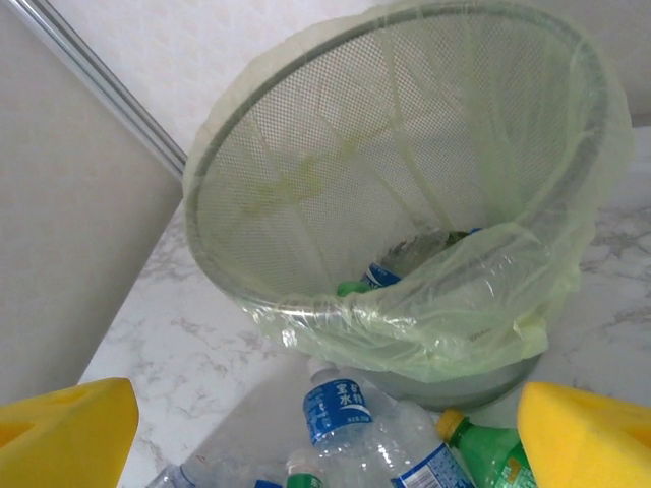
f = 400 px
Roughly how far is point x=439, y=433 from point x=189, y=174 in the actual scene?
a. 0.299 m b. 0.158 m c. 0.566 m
a
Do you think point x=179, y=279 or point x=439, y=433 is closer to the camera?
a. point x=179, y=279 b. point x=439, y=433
b
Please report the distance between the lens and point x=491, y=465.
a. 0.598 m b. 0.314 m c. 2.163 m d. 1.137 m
b
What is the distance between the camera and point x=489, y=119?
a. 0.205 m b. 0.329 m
b
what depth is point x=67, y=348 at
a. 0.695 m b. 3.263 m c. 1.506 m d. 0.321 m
a
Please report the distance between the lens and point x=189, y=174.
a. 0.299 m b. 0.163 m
a
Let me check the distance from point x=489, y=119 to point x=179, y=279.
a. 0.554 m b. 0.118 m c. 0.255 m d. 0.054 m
a
